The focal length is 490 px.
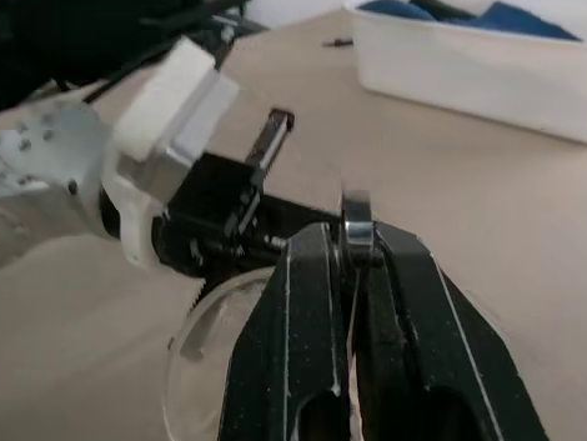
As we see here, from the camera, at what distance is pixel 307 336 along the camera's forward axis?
0.210ft

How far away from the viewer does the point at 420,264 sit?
7.7cm

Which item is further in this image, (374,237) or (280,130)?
(280,130)

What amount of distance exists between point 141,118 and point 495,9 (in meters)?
0.37

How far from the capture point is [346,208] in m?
0.08

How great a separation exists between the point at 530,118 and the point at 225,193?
11.64 inches

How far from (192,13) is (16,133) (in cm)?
69.9

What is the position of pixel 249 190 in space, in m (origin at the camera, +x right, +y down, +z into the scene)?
(-0.018, -0.012, 0.203)

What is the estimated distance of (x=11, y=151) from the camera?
0.754 ft

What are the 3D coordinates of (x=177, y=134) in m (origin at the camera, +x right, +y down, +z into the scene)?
(-0.041, -0.030, 0.173)

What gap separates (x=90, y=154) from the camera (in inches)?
8.83

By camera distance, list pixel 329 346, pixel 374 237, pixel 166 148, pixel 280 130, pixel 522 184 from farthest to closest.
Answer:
pixel 522 184, pixel 280 130, pixel 166 148, pixel 374 237, pixel 329 346

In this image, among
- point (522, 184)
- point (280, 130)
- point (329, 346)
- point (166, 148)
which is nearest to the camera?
point (329, 346)

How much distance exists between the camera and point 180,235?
0.20 m

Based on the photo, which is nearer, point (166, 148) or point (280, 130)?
point (166, 148)

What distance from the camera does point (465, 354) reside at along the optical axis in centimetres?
6.3

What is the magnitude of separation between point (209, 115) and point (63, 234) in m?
0.12

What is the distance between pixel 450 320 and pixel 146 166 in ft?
0.46

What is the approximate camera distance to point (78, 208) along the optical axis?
229 mm

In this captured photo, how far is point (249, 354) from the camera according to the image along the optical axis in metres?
0.07

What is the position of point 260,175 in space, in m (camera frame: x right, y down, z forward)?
(-0.014, -0.019, 0.211)

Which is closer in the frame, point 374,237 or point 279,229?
point 374,237

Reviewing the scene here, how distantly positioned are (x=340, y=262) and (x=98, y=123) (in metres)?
0.19
